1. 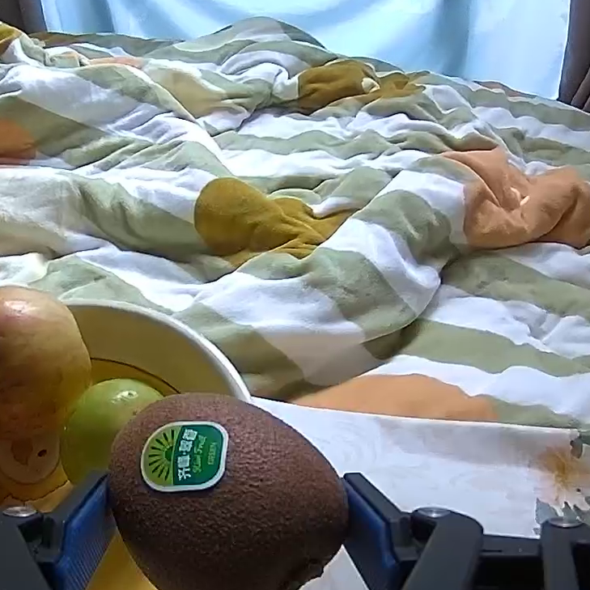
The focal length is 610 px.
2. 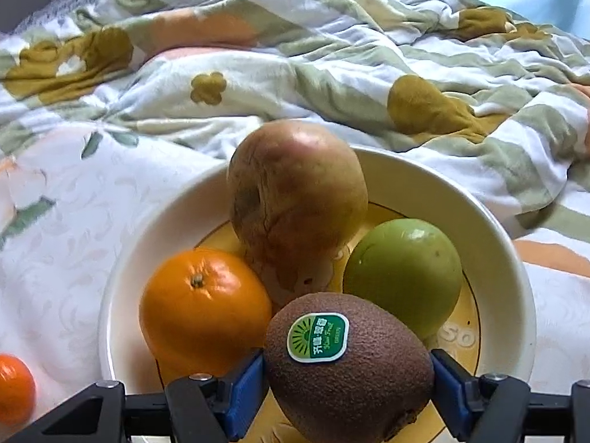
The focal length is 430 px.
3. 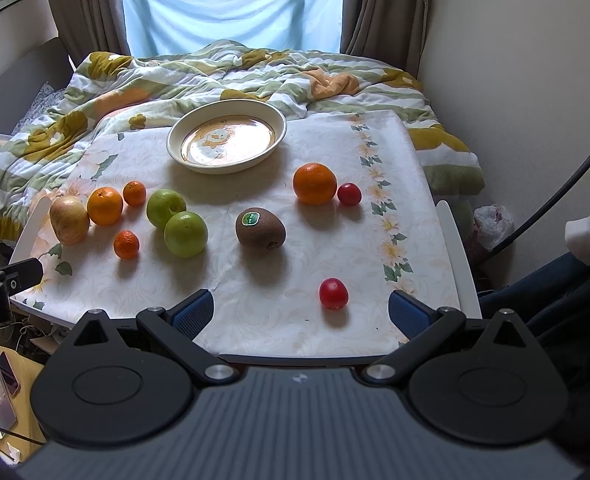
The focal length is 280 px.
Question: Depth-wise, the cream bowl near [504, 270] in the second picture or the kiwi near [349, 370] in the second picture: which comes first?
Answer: the kiwi

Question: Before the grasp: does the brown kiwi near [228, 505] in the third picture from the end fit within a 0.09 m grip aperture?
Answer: yes

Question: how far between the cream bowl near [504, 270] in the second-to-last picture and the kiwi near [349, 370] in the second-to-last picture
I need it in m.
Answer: 0.109 m

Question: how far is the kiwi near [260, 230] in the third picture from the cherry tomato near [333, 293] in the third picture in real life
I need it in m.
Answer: 0.100 m

